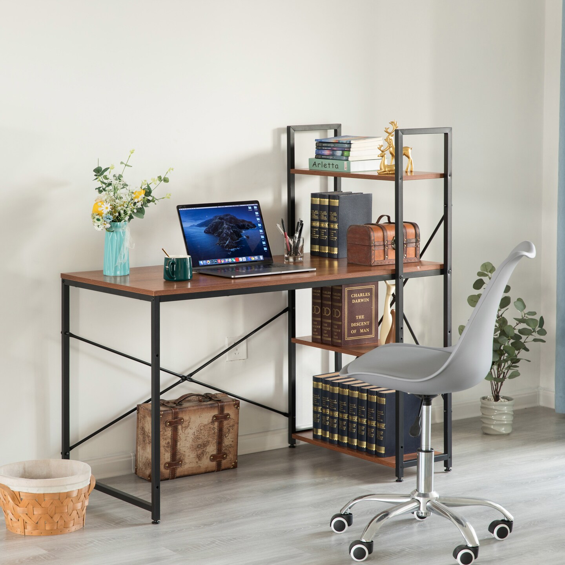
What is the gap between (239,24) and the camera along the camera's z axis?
5742mm

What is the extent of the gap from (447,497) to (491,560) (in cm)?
30

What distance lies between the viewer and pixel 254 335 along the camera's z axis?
20.0 ft

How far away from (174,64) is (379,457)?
170 centimetres

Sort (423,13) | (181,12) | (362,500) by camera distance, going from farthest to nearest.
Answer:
(423,13) > (181,12) > (362,500)

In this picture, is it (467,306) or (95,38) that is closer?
(95,38)

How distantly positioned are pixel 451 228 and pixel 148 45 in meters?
1.67

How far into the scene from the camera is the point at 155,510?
15.5 ft

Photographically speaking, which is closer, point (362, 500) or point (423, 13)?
point (362, 500)

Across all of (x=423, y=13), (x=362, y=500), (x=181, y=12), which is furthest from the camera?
(x=423, y=13)

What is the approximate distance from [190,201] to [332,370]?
4.06 ft

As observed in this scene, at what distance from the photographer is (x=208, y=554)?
432 cm

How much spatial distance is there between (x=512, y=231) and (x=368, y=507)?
2.64 metres

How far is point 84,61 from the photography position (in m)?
5.20

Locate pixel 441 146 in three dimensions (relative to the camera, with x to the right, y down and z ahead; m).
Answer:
(0.73, -0.63, 6.71)

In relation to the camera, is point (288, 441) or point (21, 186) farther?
point (288, 441)

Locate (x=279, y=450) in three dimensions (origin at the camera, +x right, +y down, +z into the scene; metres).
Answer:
(-0.01, 0.71, 6.20)

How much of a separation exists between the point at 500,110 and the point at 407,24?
845 mm

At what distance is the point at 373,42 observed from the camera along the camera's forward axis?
633cm

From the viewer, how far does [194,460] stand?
5.56 metres

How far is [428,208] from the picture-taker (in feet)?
22.1

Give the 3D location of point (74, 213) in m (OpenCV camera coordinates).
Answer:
(-0.75, -0.25, 5.28)

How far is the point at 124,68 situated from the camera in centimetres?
534
